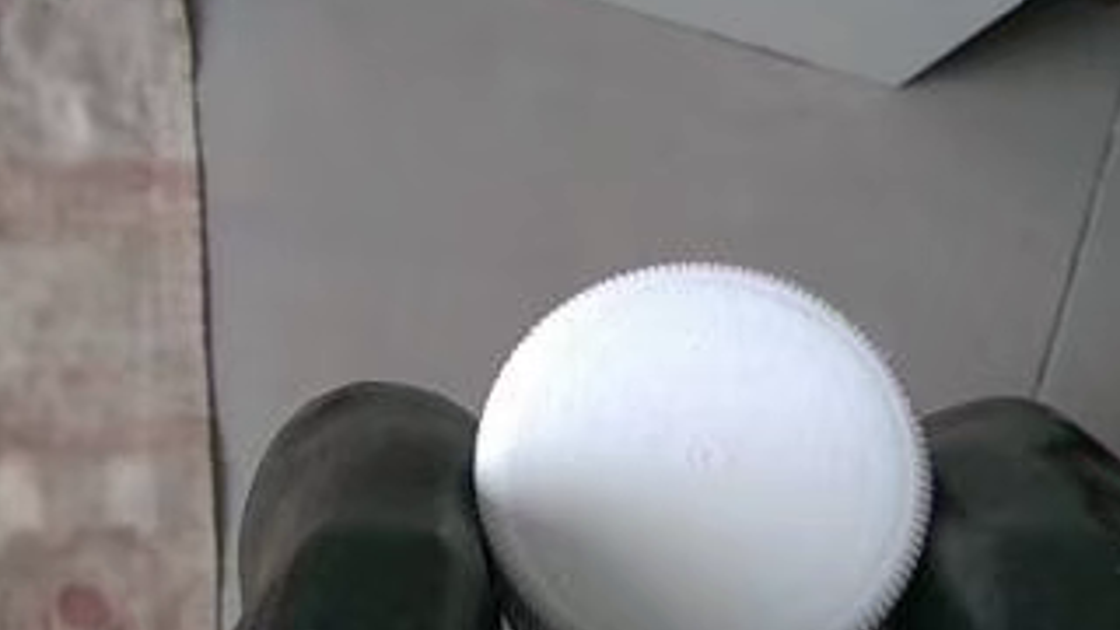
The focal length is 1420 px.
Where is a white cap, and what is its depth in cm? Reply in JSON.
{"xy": [701, 477], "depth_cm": 8.0}
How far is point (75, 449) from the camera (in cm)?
63.2
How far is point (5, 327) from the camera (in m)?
0.630
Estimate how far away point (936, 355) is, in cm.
64.8
